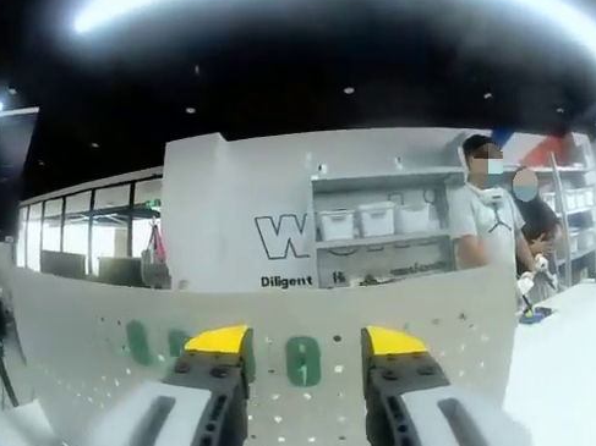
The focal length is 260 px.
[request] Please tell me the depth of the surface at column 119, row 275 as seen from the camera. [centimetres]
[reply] 272.4
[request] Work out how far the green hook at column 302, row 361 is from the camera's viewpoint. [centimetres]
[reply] 17.8
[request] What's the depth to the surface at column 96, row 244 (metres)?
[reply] 3.548
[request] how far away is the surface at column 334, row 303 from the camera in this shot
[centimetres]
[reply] 18.3
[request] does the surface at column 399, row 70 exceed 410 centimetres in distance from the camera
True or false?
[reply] False.
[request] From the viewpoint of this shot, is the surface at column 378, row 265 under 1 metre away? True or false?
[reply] False.
